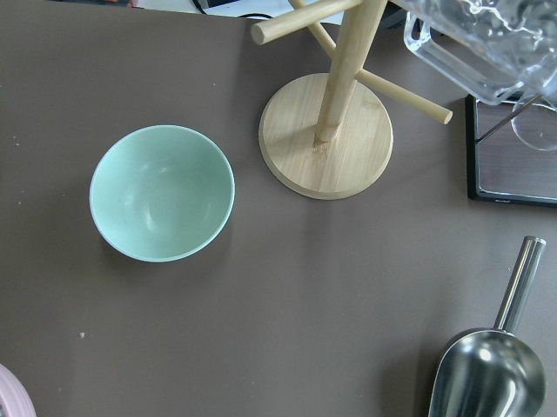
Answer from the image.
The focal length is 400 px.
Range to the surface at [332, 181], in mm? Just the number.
433
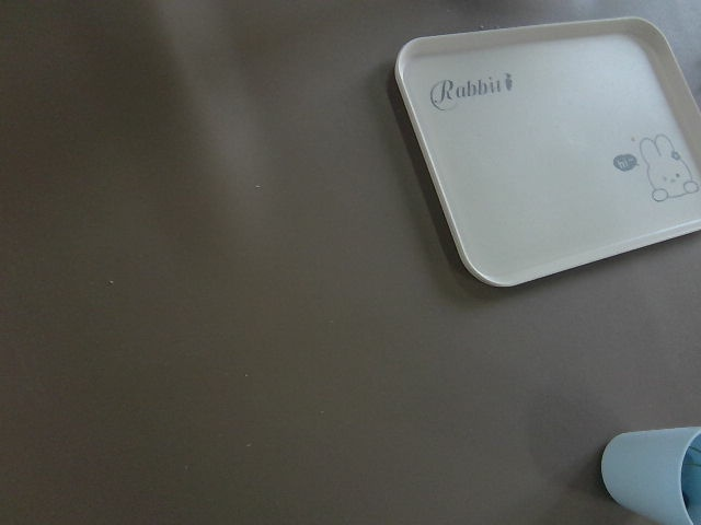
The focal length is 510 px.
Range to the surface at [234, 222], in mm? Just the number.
366
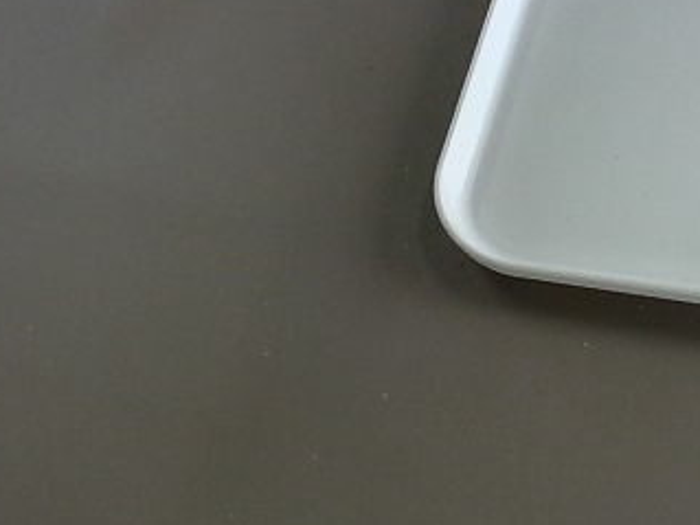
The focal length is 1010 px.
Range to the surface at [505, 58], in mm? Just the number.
362
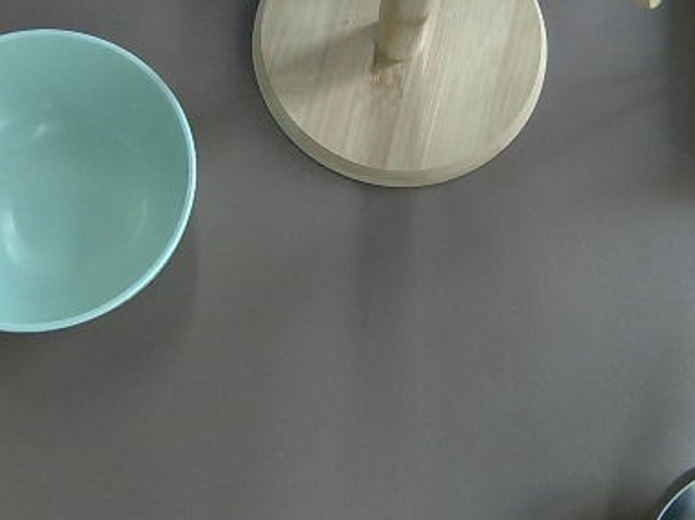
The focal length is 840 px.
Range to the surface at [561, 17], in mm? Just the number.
442
